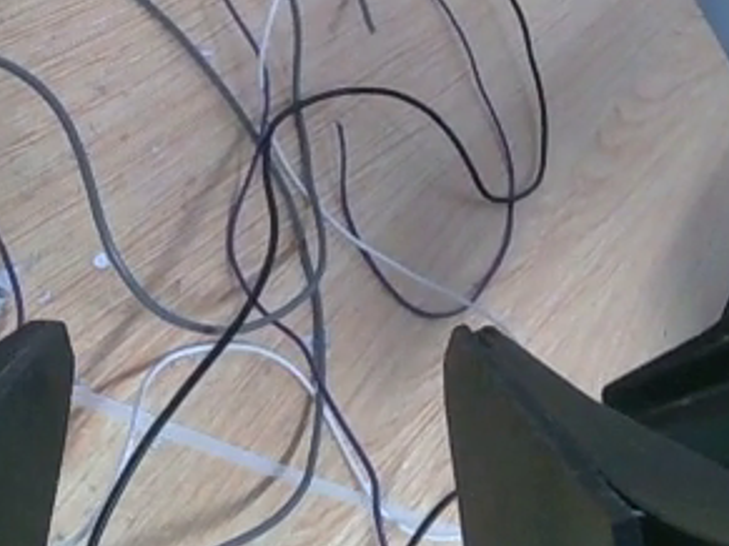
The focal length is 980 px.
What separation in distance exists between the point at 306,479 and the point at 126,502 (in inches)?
2.52

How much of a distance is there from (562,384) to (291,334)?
0.685 feet

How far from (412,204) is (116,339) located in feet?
0.503

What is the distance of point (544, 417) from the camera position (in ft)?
0.346

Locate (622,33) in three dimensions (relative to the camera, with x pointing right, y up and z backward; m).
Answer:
(0.145, 0.136, -0.570)

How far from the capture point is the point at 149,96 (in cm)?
31.3

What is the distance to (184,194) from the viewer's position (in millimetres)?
313

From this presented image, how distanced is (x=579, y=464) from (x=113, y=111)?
24.1cm

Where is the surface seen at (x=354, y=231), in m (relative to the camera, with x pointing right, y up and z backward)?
(-0.005, 0.015, -0.365)

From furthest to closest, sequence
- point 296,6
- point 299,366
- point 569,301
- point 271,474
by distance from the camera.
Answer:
point 569,301 → point 296,6 → point 299,366 → point 271,474

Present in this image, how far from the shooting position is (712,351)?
0.931 feet

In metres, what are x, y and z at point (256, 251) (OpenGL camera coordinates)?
(-0.037, 0.007, -0.329)

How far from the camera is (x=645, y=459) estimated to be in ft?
0.312

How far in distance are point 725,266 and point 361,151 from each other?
0.940ft

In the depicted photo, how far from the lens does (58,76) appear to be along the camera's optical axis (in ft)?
0.951

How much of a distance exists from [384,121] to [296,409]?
0.434 ft

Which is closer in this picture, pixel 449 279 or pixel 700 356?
pixel 700 356

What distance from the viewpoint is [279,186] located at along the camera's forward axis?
1.131 ft

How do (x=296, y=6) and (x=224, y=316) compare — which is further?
(x=296, y=6)

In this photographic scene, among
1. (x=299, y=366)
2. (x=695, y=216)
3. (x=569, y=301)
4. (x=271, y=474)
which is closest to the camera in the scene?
(x=271, y=474)

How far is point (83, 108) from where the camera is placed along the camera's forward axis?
0.964 feet

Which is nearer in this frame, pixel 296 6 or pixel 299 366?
pixel 299 366

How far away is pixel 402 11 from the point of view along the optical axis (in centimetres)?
42.6
